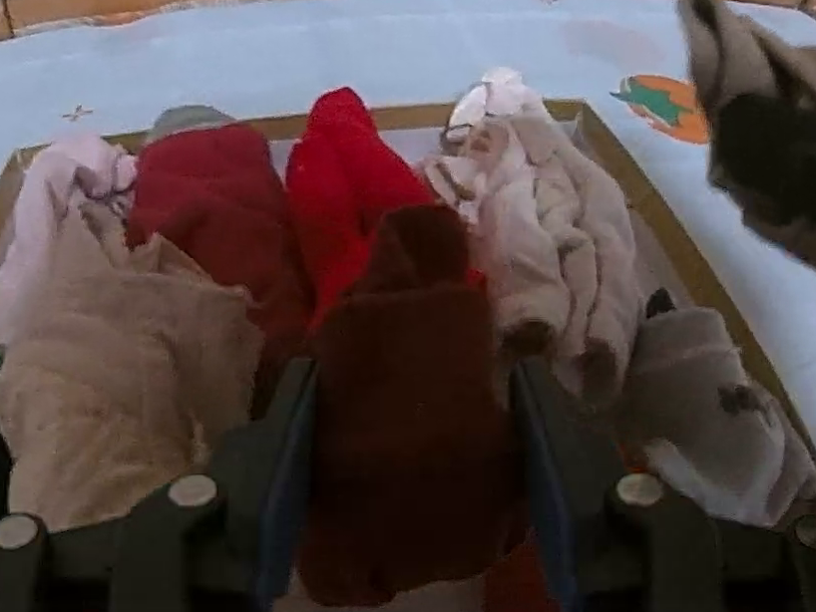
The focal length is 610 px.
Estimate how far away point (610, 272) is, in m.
0.184
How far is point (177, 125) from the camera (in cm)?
25.9
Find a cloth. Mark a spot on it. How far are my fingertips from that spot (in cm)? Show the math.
Where the fingertips would meet: at (415, 380), depth ~ 13.1 cm
Cloth: at (414, 447), depth ~ 9.8 cm
Forward = object depth - fingertip depth = 9.8 - 13.1 = -3.3 cm
Right of the fingertips ~ 0.0 cm
Down from the fingertips ~ 0.3 cm
Straight-line distance = sqrt(forward**2 + right**2 + down**2) = sqrt((-3.3)**2 + 0.0**2 + 0.3**2) = 3.3 cm
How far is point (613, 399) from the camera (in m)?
0.184
